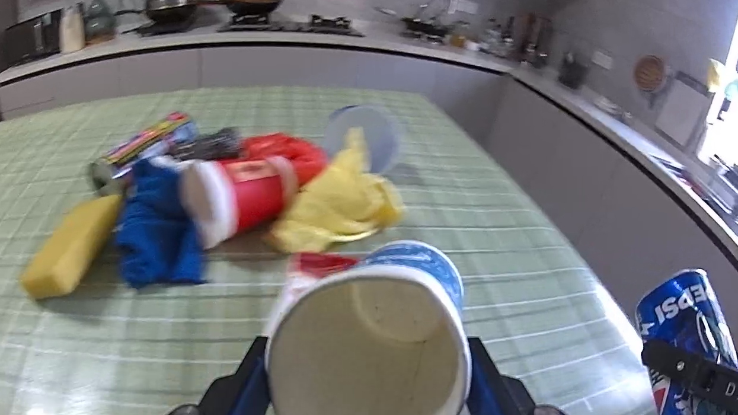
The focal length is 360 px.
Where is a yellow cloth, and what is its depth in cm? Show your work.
Pixel: (347, 202)
Edges: (310, 181), (373, 233)
Apparent size = sqrt((373 - 310)^2 + (233 - 181)^2) = 82 px
Real size: about 7.0 cm
Distance = focal length * real size / apparent size = 360 * 7.0 / 82 = 30.7 cm
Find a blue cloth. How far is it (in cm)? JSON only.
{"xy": [156, 236], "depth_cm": 23.6}
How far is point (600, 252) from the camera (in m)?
1.304
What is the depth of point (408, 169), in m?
0.427
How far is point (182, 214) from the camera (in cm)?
26.4
